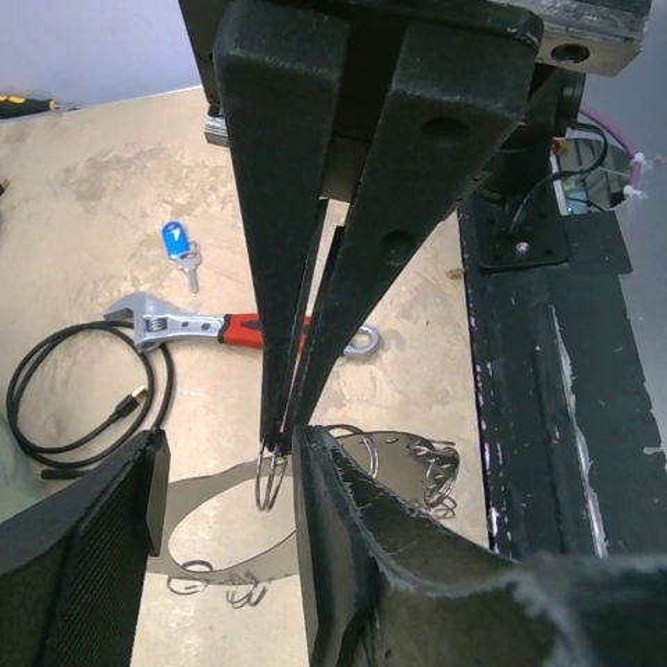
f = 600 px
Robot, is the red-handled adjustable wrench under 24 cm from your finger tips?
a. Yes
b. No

b

